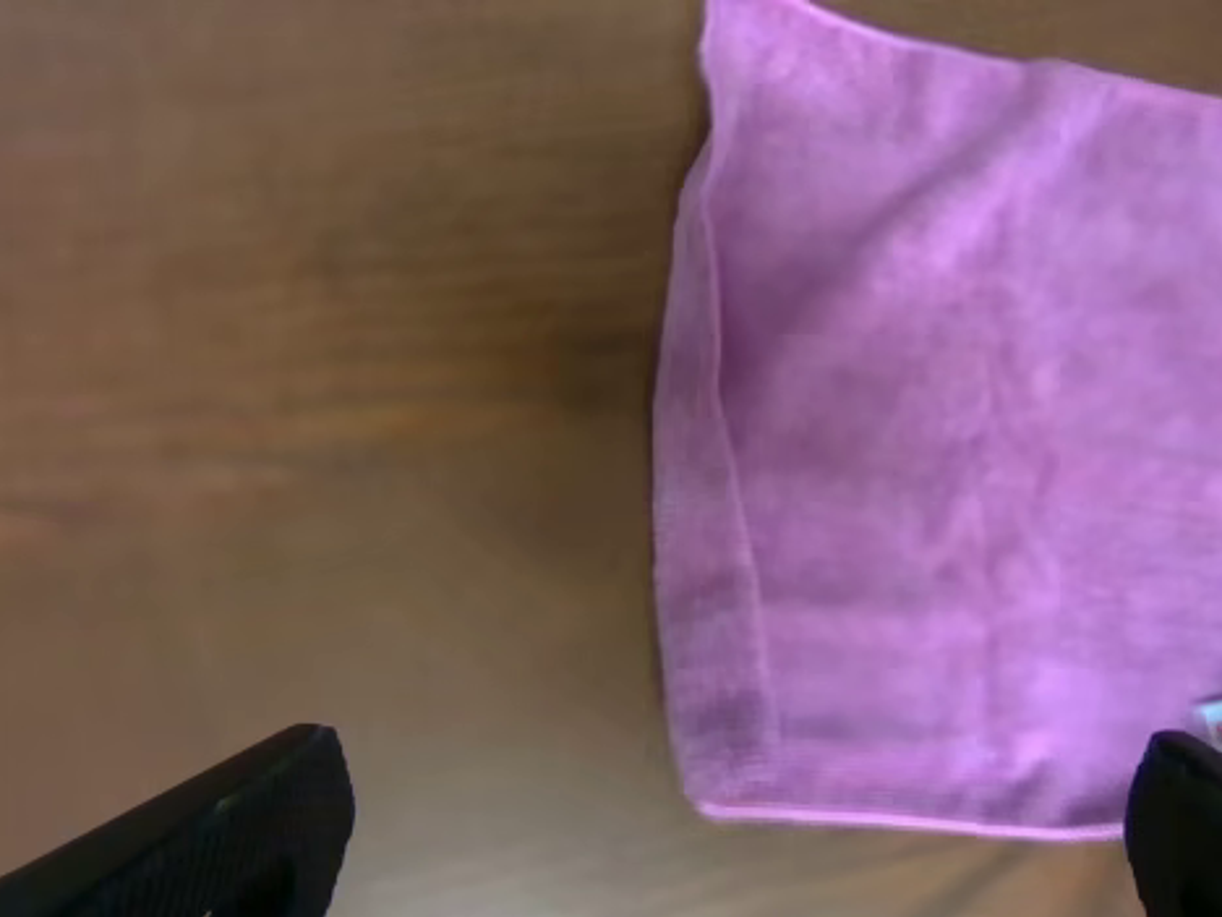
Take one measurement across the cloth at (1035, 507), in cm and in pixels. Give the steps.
Actual span ≈ 30.6 cm
Endpoints: (1035, 64), (1035, 837)
Span in the image = 837 - 64 = 773 px
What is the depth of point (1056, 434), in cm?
31.9
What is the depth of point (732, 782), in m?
0.27
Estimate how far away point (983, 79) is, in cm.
35.3
